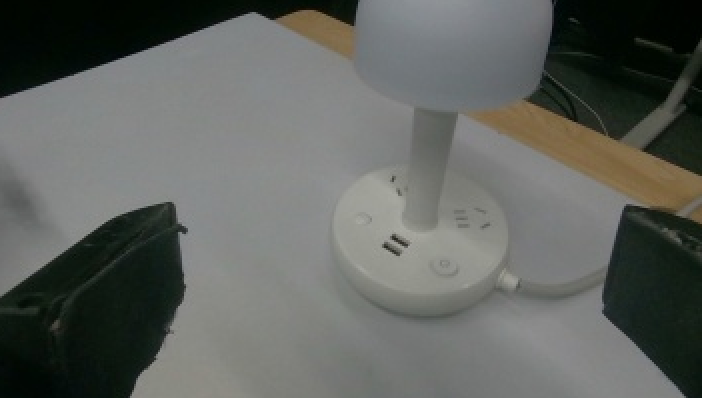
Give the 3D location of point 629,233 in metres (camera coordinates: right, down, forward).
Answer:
(0.052, 0.006, 0.081)

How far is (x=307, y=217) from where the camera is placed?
0.331 meters

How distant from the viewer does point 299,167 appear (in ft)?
1.224

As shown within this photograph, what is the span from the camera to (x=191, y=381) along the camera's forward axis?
244 mm

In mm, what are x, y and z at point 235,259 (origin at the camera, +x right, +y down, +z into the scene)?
(-81, 42, 304)

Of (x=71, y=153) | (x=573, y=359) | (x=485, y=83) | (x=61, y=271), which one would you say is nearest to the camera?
(x=61, y=271)

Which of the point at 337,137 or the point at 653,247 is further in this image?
the point at 337,137

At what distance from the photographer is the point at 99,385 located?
0.204 feet

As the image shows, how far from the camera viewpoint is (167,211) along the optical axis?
8.2cm

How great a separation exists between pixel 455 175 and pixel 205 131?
0.238 metres

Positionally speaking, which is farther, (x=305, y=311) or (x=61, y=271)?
(x=305, y=311)

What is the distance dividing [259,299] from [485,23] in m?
0.207

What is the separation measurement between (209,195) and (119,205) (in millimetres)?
70

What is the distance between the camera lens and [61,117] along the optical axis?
0.428m

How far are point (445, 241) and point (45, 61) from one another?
0.560m

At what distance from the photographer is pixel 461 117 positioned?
1.391 feet

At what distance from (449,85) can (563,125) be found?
331 millimetres

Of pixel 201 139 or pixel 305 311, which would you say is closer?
pixel 305 311

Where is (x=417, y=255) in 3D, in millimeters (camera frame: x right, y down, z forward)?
(40, 34, 267)

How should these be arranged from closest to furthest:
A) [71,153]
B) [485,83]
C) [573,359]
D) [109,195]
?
1. [485,83]
2. [573,359]
3. [109,195]
4. [71,153]

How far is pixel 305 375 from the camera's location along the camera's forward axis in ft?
0.806

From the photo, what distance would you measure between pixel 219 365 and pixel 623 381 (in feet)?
0.747

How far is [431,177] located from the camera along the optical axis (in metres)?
0.250
